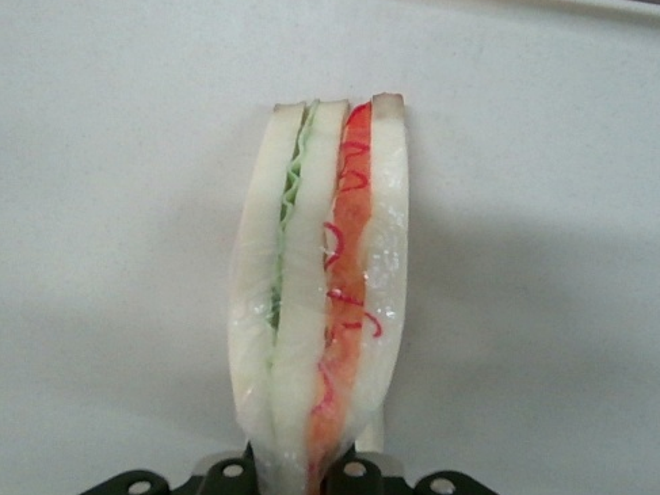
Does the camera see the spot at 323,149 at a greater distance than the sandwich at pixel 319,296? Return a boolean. True
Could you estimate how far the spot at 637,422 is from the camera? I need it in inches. About 8.4 in
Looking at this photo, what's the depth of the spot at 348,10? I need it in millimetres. About 187 mm
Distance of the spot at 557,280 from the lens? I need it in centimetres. About 20.3 cm
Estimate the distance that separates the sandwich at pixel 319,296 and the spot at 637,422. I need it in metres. About 0.169 m
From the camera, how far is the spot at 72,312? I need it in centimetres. About 22.3 cm
